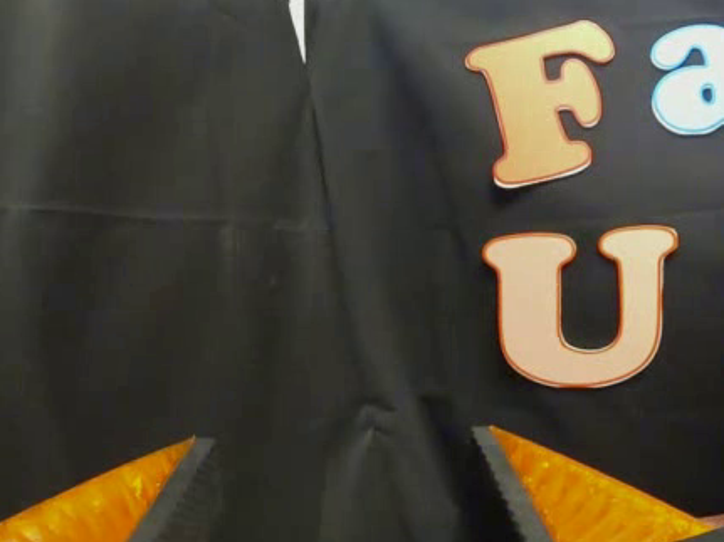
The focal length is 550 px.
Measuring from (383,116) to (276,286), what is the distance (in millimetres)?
439

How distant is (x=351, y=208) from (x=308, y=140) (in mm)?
165

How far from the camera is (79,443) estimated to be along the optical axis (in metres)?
0.42

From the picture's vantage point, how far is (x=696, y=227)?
76.3cm

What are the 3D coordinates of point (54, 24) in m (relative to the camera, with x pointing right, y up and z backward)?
(-0.306, 0.267, -0.414)

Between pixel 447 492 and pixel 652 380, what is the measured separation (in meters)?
0.46

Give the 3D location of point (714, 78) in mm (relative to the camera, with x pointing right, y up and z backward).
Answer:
(630, 355, -738)

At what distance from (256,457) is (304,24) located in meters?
0.93

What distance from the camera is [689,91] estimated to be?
76.1cm

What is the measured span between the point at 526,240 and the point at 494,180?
0.13 meters

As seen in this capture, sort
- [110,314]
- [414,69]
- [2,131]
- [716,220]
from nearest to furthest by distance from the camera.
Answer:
1. [2,131]
2. [110,314]
3. [716,220]
4. [414,69]

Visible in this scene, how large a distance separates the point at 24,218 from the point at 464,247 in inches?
28.77

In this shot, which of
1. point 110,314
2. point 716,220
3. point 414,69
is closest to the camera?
point 110,314

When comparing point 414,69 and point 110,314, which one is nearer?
point 110,314

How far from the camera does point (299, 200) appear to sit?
882mm

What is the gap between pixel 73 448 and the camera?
409 mm

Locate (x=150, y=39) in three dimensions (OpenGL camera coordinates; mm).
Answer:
(-257, 311, -553)

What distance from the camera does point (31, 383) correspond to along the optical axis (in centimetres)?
38.1

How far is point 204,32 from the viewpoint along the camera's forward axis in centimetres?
66.2

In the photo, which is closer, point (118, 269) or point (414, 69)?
point (118, 269)

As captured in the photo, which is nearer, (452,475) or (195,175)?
(195,175)

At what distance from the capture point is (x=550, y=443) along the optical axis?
901mm

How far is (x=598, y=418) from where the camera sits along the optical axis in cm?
85.3
